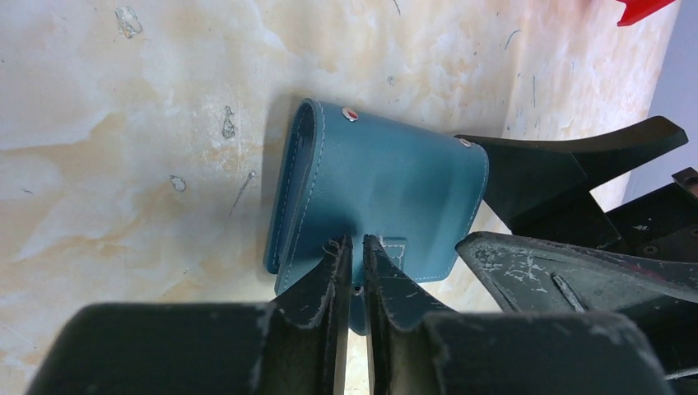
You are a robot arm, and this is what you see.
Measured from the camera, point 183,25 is 10.4cm away.
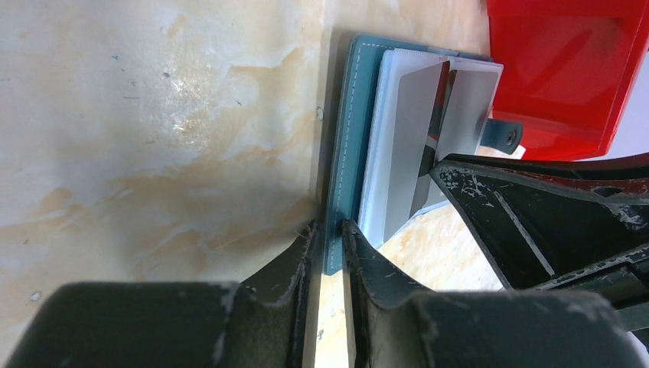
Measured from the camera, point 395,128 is 14.4cm away.
